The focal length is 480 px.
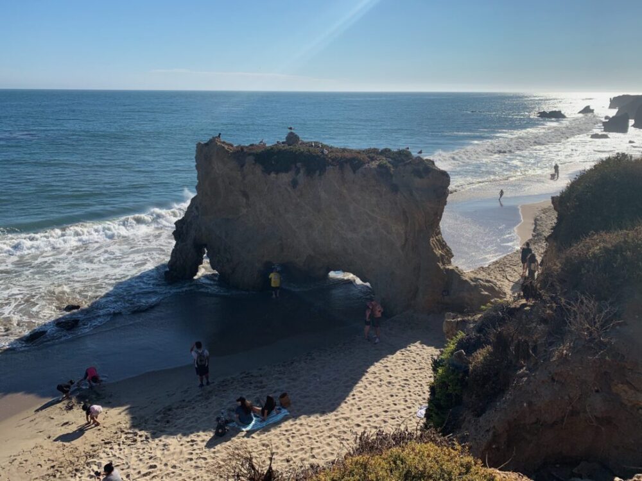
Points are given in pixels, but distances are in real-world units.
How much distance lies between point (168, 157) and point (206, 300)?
131ft

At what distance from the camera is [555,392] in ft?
24.4

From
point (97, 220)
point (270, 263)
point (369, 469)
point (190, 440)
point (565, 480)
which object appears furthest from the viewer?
point (97, 220)

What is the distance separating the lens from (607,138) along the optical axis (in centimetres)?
7981

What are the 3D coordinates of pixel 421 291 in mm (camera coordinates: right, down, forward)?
(3623, 1841, 17203)

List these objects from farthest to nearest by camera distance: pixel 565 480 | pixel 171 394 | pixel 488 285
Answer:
pixel 488 285, pixel 171 394, pixel 565 480

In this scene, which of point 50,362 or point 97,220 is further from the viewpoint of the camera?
point 97,220

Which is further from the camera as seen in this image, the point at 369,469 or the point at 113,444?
the point at 113,444

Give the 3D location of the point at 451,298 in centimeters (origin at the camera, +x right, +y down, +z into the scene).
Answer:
(459, 204, 1677)

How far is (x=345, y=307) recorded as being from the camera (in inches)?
737

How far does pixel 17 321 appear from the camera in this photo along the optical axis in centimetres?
1794

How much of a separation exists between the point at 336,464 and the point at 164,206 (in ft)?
104

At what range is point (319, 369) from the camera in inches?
551

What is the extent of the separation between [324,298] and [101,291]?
31.9 ft

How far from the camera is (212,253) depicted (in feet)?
70.1

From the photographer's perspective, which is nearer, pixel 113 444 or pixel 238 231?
pixel 113 444

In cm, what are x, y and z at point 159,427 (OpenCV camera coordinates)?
(-396, 459, 1169)

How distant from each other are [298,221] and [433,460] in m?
14.1

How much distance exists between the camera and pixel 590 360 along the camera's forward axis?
734 cm

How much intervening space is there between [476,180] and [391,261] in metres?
32.0

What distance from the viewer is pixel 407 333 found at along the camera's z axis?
15930 mm

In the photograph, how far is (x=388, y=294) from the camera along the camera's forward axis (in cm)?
1773

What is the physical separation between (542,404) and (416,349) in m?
7.41
